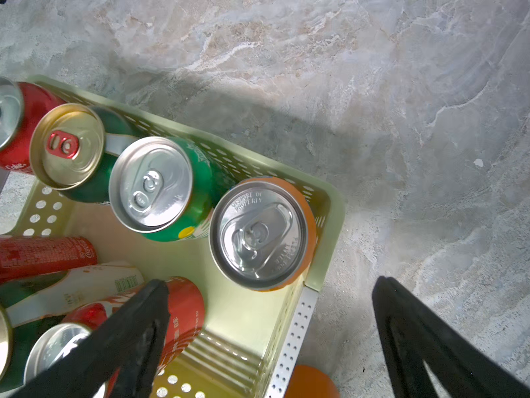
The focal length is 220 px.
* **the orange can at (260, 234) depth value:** 11.9 cm
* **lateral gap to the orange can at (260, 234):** Left 0.5 cm
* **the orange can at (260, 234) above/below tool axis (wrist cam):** Up 1.8 cm
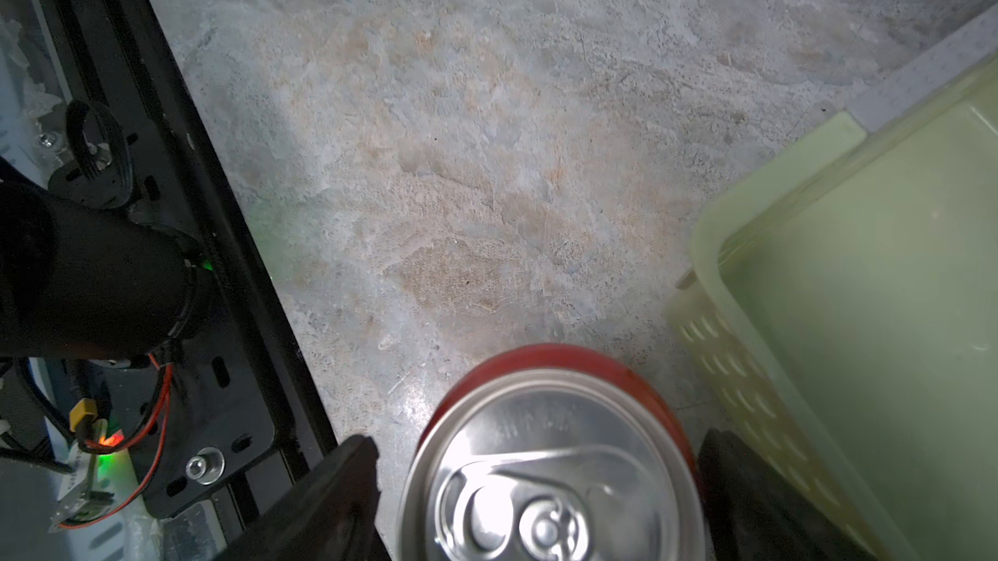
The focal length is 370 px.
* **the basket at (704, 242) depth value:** 11.1 cm
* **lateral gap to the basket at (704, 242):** Right 5.1 cm
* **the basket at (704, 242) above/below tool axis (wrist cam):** Up 5.2 cm
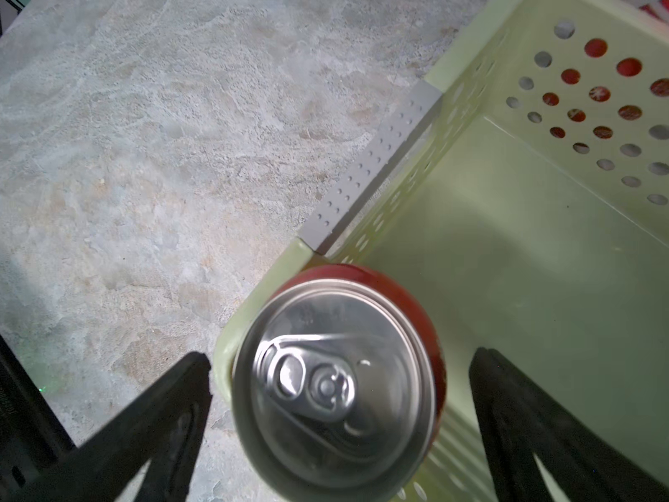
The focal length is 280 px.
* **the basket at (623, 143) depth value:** 14.3 cm
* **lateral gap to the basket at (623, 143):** Right 14.5 cm
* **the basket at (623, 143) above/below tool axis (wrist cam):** Up 6.8 cm
